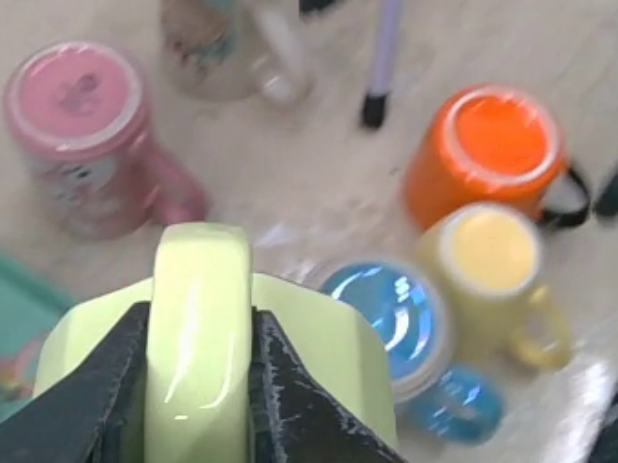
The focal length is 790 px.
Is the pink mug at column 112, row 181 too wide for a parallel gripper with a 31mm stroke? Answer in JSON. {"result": true}
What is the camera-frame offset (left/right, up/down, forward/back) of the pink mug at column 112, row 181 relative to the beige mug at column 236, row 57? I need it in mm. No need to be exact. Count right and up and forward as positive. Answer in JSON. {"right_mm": -74, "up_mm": -89, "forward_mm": -80}
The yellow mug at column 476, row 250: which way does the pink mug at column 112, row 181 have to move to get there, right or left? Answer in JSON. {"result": "right"}
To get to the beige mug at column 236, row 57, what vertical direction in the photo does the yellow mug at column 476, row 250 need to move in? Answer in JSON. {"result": "up"}
